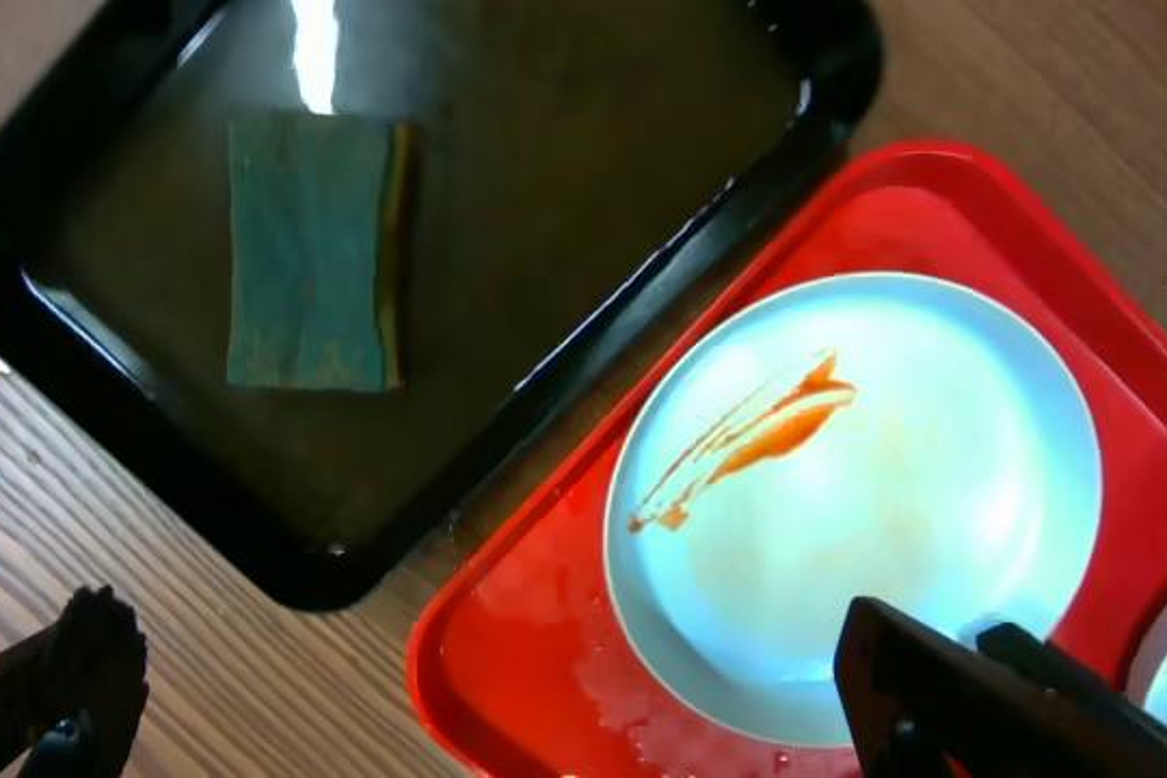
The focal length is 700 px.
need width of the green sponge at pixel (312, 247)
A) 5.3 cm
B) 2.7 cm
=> A
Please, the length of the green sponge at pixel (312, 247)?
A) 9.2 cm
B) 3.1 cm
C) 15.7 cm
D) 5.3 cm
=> A
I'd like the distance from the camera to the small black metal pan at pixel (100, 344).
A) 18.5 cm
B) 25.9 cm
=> B
